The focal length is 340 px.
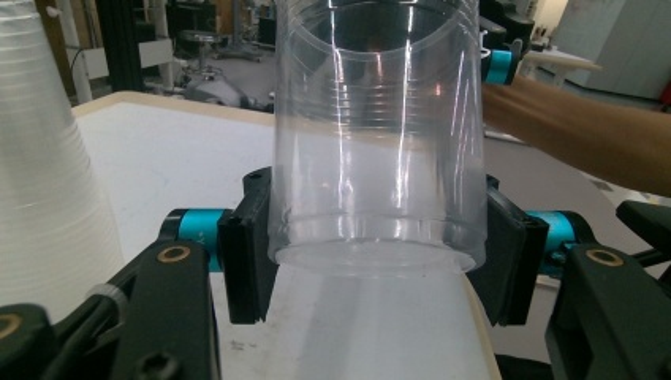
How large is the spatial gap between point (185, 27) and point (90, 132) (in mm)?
3612

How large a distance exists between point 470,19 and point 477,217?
0.162ft

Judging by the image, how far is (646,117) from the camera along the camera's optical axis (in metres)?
0.301

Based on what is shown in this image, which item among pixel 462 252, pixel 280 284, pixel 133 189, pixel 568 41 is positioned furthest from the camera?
pixel 568 41

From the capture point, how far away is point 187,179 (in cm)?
38.0

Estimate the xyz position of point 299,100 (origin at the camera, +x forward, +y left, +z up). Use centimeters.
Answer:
(8.5, 0.9, 2.2)

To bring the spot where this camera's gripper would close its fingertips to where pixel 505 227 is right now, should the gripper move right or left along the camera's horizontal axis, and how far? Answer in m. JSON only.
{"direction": "right", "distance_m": 0.031}

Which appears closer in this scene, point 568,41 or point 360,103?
point 360,103

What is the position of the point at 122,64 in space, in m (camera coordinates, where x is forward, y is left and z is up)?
(1.193, 0.746, 0.441)

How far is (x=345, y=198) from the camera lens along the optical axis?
0.254ft

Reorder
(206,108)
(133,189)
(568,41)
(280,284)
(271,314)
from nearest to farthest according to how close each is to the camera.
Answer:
(271,314)
(280,284)
(133,189)
(206,108)
(568,41)

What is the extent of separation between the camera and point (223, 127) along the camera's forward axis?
0.531m

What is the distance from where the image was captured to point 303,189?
8.1cm

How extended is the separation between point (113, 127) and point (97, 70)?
185.9 centimetres

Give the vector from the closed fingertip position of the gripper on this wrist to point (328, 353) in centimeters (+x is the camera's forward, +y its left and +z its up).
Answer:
(10.8, 1.4, -9.9)

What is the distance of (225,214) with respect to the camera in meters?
0.087

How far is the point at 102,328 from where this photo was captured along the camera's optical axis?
6.4 centimetres

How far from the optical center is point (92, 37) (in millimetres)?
1924

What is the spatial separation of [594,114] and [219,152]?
0.410 metres

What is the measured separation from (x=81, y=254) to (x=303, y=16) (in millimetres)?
169

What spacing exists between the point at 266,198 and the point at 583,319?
0.241ft

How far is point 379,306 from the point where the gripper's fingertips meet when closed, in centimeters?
17.2

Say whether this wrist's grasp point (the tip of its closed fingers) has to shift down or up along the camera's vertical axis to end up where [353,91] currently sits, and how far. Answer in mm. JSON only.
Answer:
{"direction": "up", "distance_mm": 31}

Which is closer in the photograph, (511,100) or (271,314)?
(271,314)

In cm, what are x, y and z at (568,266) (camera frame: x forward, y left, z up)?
(7.0, -4.8, -1.6)

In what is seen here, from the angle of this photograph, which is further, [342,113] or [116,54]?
[116,54]

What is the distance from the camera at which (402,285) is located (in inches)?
11.30
